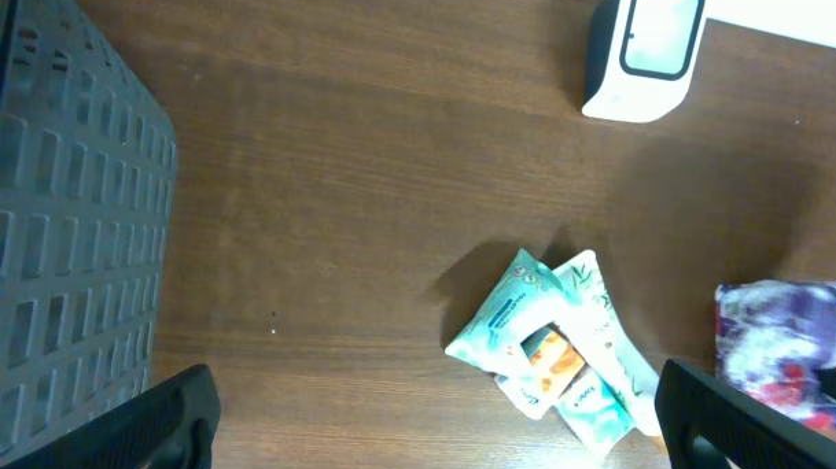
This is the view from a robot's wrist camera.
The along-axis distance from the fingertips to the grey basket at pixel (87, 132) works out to 148 millimeters.
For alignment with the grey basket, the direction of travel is left.
